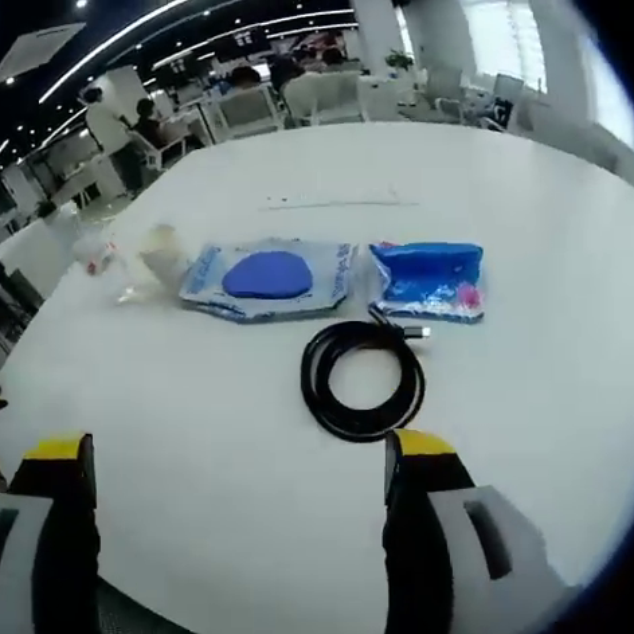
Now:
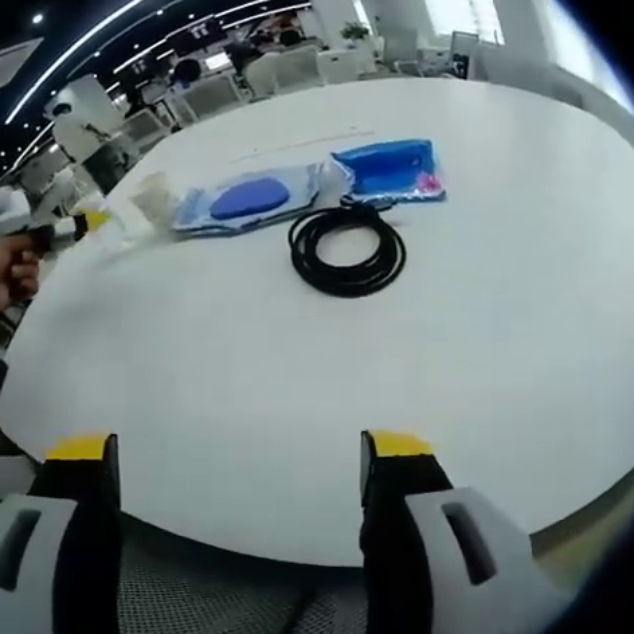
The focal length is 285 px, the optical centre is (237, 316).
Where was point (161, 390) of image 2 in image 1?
[150, 489]
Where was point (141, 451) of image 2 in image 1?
[127, 540]
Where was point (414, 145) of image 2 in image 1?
[462, 251]
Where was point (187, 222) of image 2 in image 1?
[195, 291]
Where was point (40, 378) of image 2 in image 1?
[32, 421]
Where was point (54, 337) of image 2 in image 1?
[48, 380]
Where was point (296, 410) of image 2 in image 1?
[273, 547]
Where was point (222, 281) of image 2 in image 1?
[223, 384]
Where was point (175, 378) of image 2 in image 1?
[164, 482]
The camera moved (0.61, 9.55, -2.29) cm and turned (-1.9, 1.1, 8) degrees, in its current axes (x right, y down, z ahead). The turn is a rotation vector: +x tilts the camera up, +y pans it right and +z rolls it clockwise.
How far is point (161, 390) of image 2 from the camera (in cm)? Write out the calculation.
In image 1: (150, 489)
Lens distortion: too large to triangulate
Depth by eye ~ 24.4 cm
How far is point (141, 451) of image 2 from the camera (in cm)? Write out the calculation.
In image 1: (127, 540)
Lens distortion: too large to triangulate
Depth by eye ~ 21.3 cm
